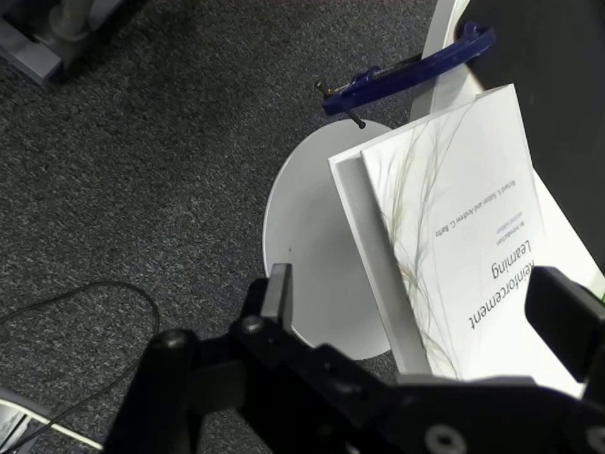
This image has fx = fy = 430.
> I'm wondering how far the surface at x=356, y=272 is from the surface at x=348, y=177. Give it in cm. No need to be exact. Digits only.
95
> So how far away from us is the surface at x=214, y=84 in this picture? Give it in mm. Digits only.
1012
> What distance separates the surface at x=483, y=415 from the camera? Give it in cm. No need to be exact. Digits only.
8
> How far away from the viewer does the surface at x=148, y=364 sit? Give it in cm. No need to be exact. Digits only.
10
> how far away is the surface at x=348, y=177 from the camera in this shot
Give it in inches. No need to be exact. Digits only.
11
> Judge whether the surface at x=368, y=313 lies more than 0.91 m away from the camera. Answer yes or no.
yes
